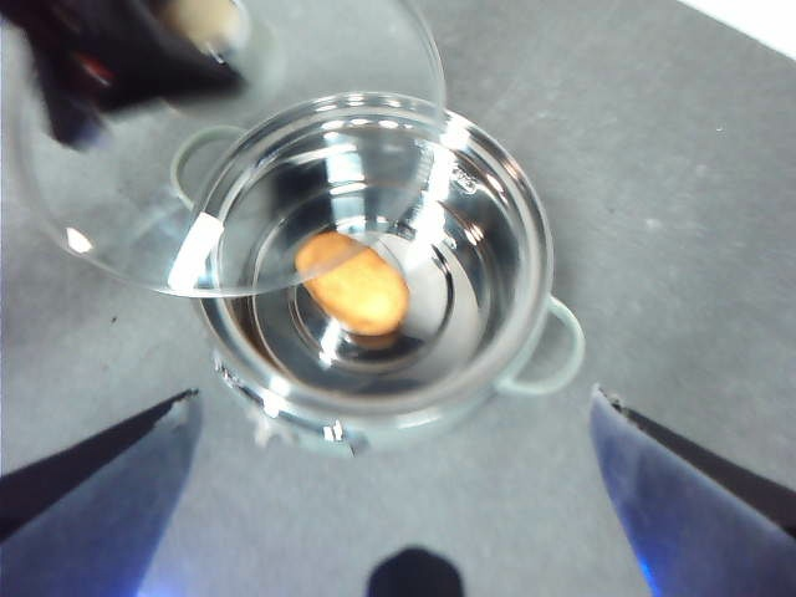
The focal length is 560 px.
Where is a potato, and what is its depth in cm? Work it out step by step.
Position in the image: (355, 284)
Edges: (308, 241), (400, 326)
Span in pixels = √((400 - 308)² + (326 - 241)²) = 125 px
Physical span ≈ 9.2 cm
Distance from the camera = focal length · physical span / span in pixels = 560 · 9.2 / 125 = 41.2 cm
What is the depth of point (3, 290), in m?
0.478
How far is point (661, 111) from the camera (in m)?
0.583
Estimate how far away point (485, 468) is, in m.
0.459
